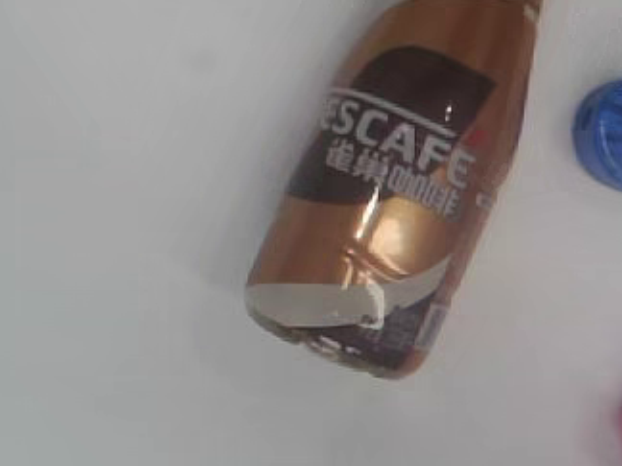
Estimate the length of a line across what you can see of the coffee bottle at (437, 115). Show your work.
Real size ≈ 5.3 cm
Edges: (339, 73), (515, 149)
Size in pixels = √((515 − 339)² + (149 − 73)²) = 192 px
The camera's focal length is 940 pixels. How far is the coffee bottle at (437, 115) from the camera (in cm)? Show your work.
Depth = focal length × real size / size in pixels = 940 × 5.3 / 192 = 25.9 cm
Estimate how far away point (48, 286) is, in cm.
29.5
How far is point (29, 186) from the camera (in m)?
0.289
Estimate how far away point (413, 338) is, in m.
0.259
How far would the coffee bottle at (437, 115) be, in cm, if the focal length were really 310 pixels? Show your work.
Depth = focal length × real size / size in pixels = 310 × 5.3 / 192 = 8.6 cm
